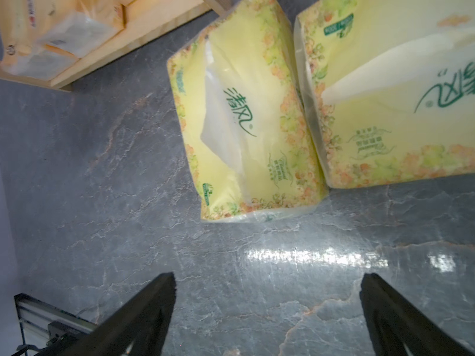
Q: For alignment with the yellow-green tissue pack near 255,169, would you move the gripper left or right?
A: left
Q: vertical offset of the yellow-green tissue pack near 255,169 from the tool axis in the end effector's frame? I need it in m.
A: 0.036 m up
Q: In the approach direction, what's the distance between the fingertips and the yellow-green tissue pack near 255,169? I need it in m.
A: roughly 0.047 m
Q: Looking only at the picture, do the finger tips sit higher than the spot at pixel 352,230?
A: no
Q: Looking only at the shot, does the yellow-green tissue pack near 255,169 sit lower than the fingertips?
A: no
